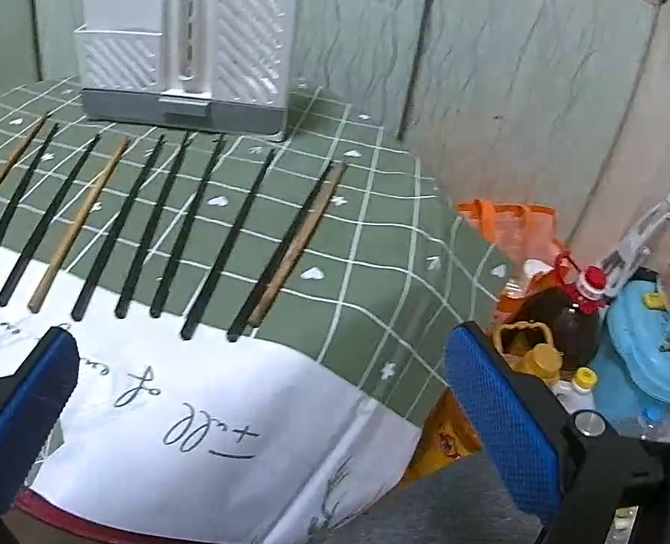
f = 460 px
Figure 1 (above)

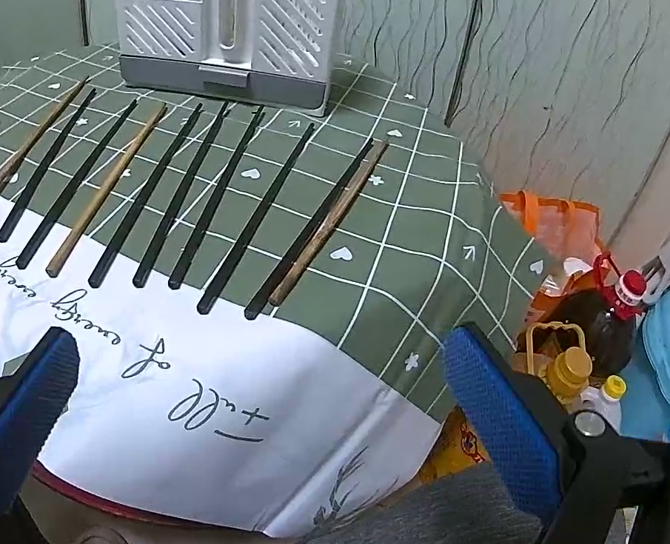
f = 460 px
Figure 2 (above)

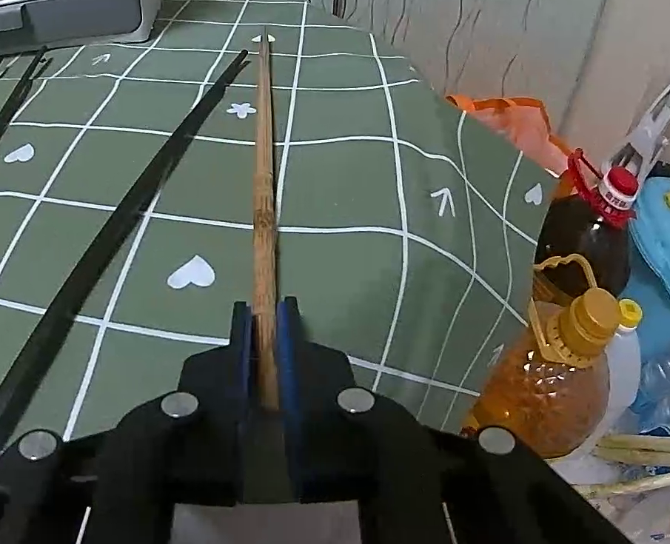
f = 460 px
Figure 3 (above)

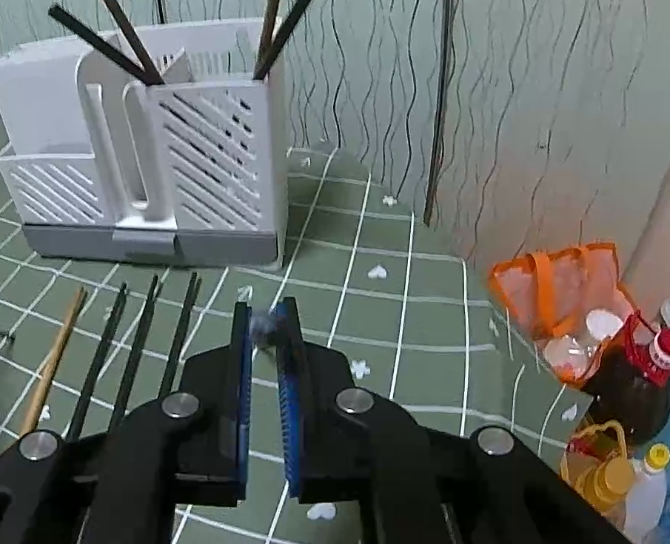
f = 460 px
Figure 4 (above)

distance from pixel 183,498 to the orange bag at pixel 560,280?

about 68.1 cm

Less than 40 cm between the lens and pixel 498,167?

no

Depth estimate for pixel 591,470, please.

about 38.6 cm

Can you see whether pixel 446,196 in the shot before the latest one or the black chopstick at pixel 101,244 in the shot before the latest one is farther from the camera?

pixel 446,196 in the shot before the latest one

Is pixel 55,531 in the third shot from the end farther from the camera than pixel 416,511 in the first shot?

yes

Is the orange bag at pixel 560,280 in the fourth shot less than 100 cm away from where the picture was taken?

yes

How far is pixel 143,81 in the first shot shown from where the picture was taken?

about 42.0 cm

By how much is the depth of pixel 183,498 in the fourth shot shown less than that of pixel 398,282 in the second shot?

24.5 cm

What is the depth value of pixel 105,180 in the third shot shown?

about 16.4 cm

